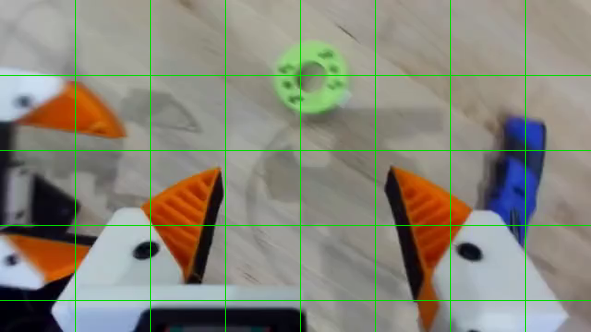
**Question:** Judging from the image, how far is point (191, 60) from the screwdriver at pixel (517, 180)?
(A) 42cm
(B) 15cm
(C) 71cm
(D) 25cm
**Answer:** A

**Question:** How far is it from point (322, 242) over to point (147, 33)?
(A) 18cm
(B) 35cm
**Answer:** B

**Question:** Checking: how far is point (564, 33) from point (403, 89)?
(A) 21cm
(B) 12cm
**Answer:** A

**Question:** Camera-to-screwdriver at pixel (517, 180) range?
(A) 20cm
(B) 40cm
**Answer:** B

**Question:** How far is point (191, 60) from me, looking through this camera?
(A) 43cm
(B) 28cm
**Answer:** A

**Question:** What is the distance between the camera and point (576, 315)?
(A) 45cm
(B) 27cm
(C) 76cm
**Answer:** A

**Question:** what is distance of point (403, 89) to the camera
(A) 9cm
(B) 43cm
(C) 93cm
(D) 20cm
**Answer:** B

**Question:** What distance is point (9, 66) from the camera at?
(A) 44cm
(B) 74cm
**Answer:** A

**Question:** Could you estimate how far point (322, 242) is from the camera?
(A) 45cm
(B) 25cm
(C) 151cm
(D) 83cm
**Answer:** A

